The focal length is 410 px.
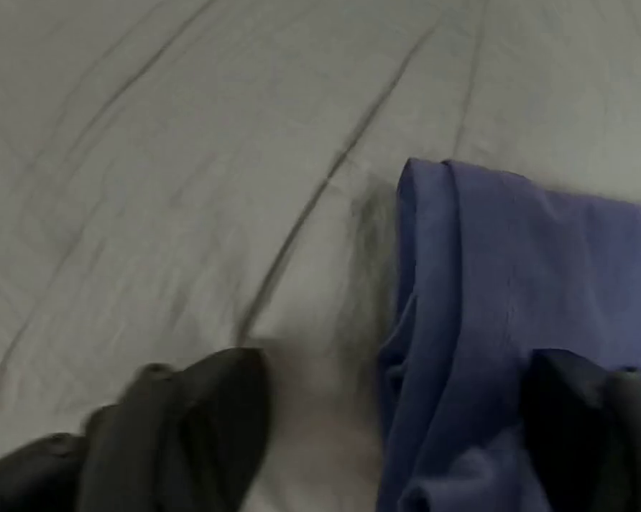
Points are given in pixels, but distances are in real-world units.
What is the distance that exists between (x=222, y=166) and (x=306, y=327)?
0.178 feet

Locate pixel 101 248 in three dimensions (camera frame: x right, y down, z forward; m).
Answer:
(-0.063, 0.000, 0.108)

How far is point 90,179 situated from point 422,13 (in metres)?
0.156

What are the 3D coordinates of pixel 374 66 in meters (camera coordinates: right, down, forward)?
(0.020, -0.074, 0.146)

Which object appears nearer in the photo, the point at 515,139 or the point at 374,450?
the point at 374,450

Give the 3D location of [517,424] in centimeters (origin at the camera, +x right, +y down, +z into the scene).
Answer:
(5.1, 4.9, 9.8)

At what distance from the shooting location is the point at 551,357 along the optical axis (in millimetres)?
90

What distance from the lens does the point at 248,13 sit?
137 mm

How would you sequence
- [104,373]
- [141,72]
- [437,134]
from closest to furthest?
[104,373], [141,72], [437,134]

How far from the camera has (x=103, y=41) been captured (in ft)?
0.393

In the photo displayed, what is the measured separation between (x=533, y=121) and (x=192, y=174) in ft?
0.487

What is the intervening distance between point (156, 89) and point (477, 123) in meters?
0.124

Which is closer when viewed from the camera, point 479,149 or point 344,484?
point 344,484

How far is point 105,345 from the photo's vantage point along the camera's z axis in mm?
103

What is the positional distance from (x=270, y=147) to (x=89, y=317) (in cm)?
7.5

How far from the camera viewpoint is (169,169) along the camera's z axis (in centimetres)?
11.8

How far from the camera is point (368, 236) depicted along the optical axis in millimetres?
129

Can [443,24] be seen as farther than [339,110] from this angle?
Yes

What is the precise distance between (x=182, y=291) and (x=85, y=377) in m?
0.037

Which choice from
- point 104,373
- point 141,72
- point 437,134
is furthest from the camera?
point 437,134

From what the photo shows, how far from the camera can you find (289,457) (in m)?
0.108

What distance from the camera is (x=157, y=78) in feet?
0.402

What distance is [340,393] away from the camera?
0.115 meters
